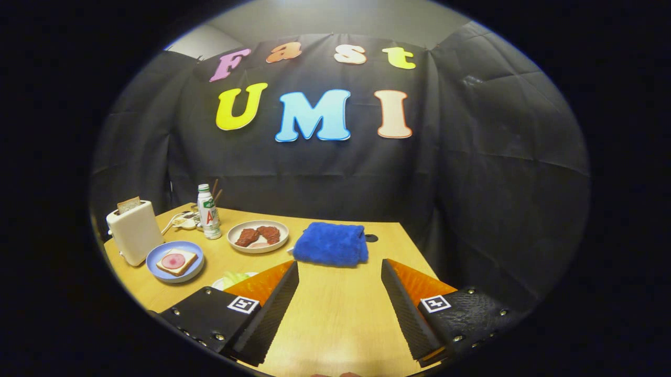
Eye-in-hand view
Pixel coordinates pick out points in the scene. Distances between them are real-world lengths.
How long would a straight line from pixel column 383, row 190 to pixel column 234, row 132 be? Roughly is fine.
=> I'd say 27 inches.
How long would a straight line from pixel column 359, row 92 to pixel column 356, row 162 be? Roughly is fine.
=> I'd say 13 inches.
How long would a straight line from pixel column 431, row 110 to pixel column 305, row 93 be? Roughly is fine.
=> I'd say 20 inches.
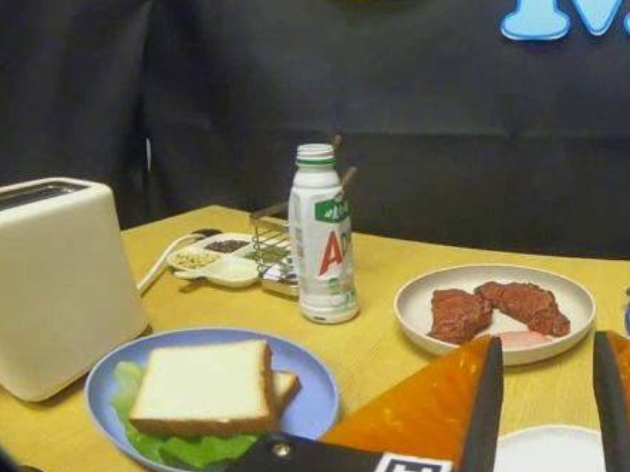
How long would a straight line from pixel column 542, row 142 to pixel column 561, row 259 be? Roughly is fine.
=> I'd say 8 inches.
How long would a straight line from pixel column 273, row 346 to pixel column 246, row 54 be? Roughly is fine.
=> I'd say 27 inches.
How long would a straight line from pixel column 572, row 147 to pixel column 253, row 370 be? Roughly is fine.
=> I'd say 22 inches.
